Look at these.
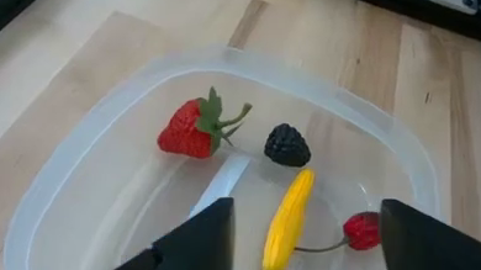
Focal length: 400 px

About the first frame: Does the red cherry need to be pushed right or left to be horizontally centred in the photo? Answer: left
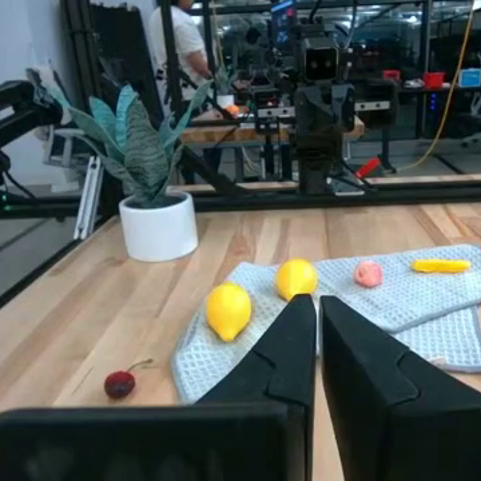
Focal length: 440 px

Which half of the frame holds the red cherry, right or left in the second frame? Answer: left
